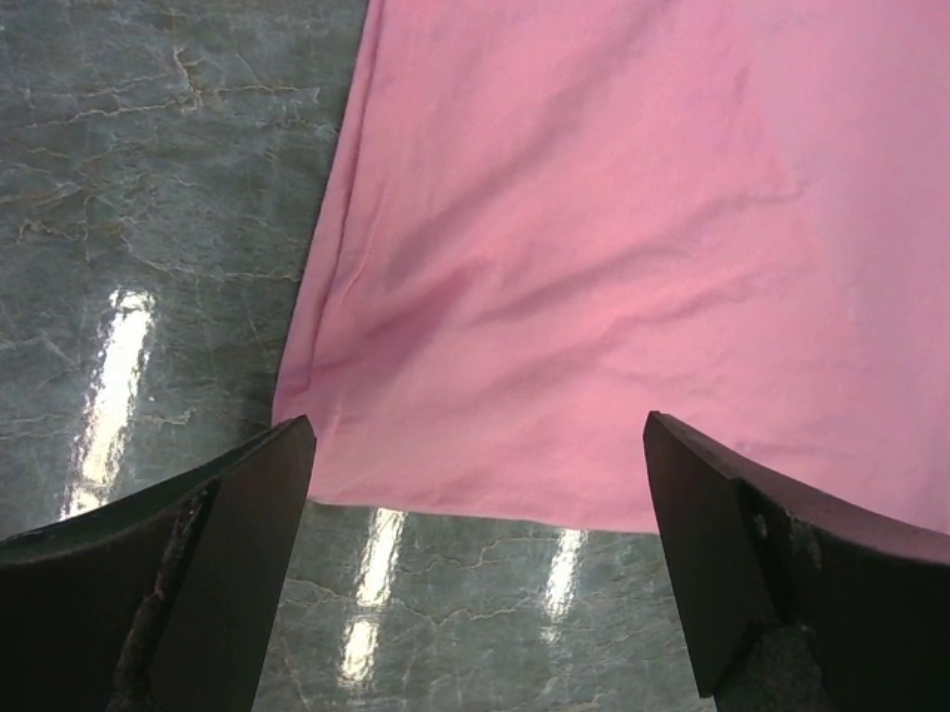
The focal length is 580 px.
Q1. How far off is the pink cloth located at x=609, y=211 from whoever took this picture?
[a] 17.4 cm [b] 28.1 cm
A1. [b] 28.1 cm

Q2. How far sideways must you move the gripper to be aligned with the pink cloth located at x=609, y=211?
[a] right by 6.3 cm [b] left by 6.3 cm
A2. [a] right by 6.3 cm

